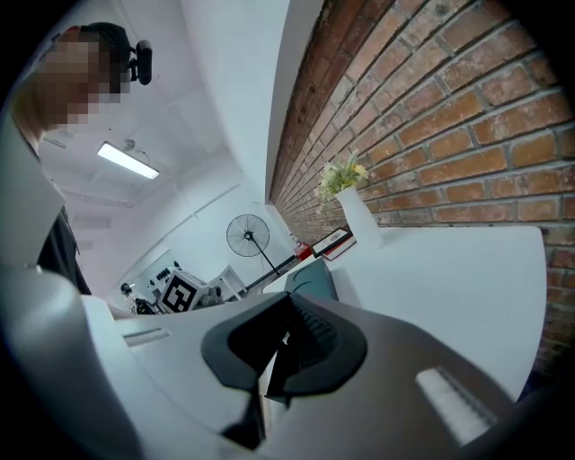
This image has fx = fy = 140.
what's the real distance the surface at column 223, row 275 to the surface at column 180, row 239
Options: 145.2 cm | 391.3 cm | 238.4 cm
145.2 cm
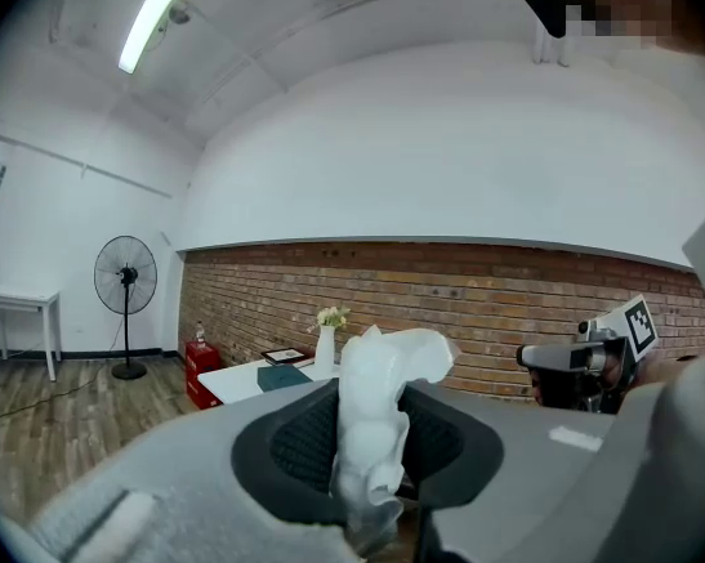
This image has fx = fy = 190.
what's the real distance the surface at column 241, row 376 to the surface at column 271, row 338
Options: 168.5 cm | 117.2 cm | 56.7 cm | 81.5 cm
56.7 cm
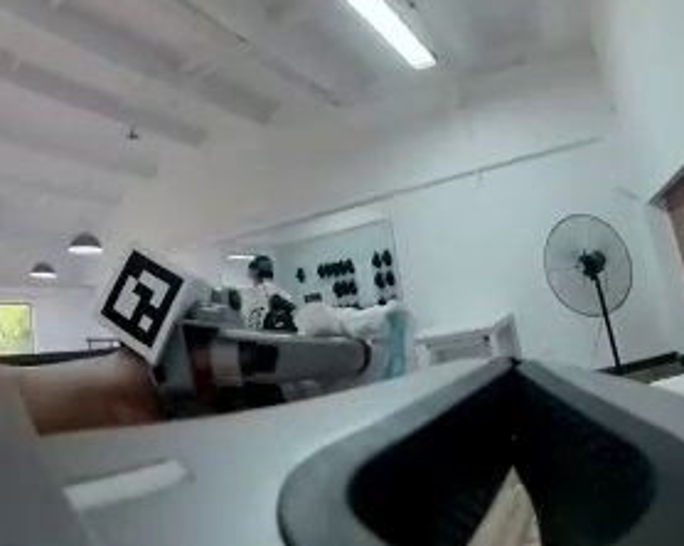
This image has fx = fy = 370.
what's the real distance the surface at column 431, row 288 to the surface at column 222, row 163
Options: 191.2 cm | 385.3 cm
385.3 cm
